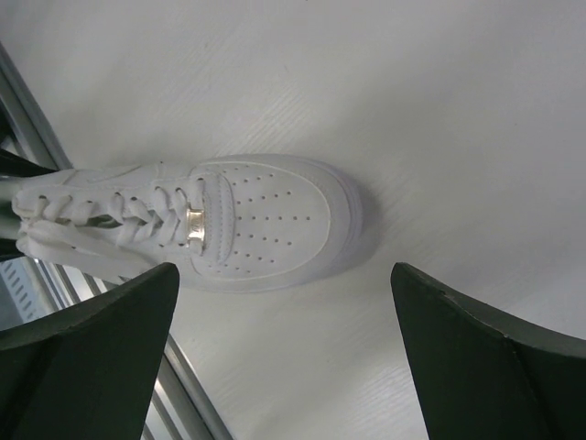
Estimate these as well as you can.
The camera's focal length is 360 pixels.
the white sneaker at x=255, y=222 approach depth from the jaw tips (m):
0.06
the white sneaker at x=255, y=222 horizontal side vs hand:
left
